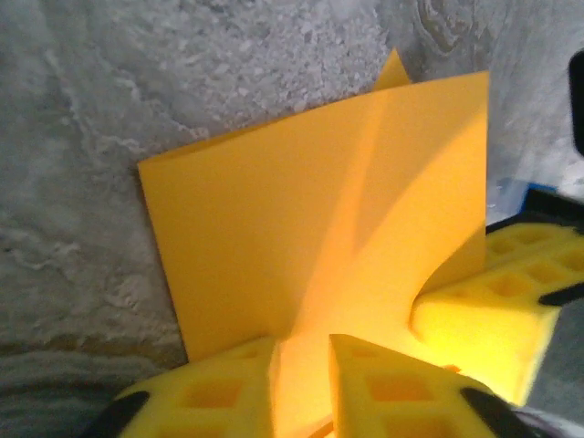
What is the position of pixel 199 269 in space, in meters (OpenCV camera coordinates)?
(-0.018, 0.010, 0.068)

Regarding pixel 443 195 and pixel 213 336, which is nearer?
pixel 213 336

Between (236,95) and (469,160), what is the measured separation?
86mm

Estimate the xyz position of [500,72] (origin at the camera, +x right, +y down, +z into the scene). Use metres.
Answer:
(0.093, -0.067, 0.161)

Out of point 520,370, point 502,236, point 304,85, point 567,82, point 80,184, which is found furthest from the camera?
point 567,82

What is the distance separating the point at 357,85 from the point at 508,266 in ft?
0.26

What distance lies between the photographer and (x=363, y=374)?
0.07m

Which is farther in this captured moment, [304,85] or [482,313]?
[482,313]

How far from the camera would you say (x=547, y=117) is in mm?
265

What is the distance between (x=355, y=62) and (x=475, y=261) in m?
0.08

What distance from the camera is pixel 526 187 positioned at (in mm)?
286

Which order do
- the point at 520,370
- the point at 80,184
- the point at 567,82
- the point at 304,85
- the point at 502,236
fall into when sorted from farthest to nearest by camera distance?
the point at 567,82
the point at 502,236
the point at 520,370
the point at 304,85
the point at 80,184

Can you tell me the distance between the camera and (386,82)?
0.317ft

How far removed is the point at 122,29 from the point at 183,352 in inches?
2.31

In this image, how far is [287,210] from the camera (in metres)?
0.08

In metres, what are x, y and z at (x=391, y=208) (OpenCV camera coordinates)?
(0.027, -0.003, 0.103)

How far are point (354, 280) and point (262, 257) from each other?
1.36 inches

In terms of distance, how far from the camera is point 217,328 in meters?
0.08

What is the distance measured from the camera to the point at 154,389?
2.56 inches

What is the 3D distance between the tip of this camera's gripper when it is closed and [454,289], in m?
0.06

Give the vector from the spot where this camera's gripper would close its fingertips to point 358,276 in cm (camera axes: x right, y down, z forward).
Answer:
(1.6, -1.9, 0.9)

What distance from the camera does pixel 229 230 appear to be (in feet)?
0.23

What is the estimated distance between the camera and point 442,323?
114 millimetres

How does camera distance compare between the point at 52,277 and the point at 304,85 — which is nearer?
the point at 52,277

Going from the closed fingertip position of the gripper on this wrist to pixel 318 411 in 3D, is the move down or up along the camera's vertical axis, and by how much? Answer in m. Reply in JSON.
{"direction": "down", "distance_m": 0.022}

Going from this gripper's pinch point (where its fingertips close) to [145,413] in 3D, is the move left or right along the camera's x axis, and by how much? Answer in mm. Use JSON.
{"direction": "left", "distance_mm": 26}

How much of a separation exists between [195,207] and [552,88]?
0.946 ft
